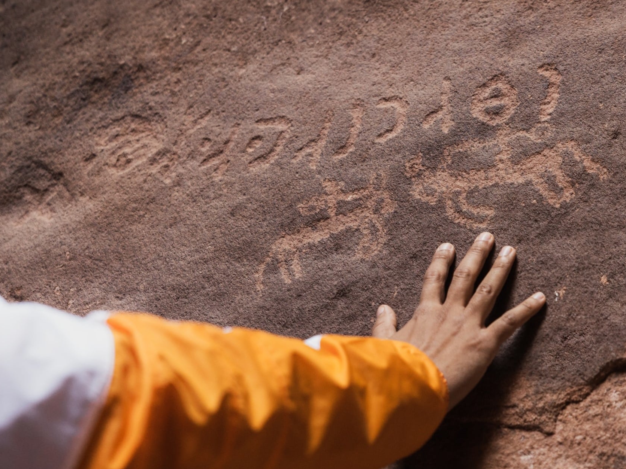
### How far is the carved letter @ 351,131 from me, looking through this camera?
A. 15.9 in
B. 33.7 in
B. 33.7 in

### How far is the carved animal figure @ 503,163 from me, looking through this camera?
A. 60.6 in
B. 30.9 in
B. 30.9 in

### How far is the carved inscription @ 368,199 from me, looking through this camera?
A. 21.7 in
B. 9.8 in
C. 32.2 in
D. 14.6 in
C. 32.2 in

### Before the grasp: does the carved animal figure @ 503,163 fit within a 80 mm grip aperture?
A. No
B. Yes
A. No

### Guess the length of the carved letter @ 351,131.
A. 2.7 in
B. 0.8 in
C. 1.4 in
A. 2.7 in

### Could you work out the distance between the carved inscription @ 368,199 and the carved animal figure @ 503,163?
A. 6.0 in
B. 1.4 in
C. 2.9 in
A. 6.0 in

